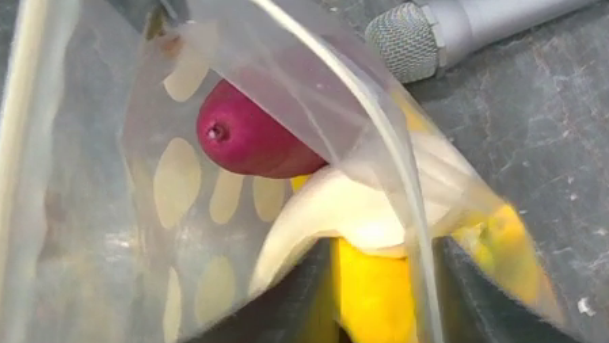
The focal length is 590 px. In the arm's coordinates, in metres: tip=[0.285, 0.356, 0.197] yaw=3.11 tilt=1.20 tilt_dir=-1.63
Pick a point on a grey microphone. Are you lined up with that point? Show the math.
Grey microphone: pixel (425, 35)
Where the gripper would land if lowered straight down: (362, 313)
Error right in the image: about 0.030 m
Error up in the image: about 0.147 m
Image right, in the arm's axes = (cos(yaw), sin(yaw)) = (cos(3.11), sin(3.11)) = (-1.000, 0.032)
Image up, in the arm's axes = (-sin(yaw), cos(yaw)) = (-0.032, -1.000)
Move = error right * image right + error up * image up = 0.030 * (-1.000, 0.032) + 0.147 * (-0.032, -1.000) = (-0.035, -0.146) m
Goal = tip + move = (0.285, 0.356) + (-0.035, -0.146) = (0.250, 0.210) m
Distance to move = sqrt((-0.035)^2 + (-0.146)^2) = 0.150 m
Lined up (within 0.02 m)? 0.150 >= 0.02, so no
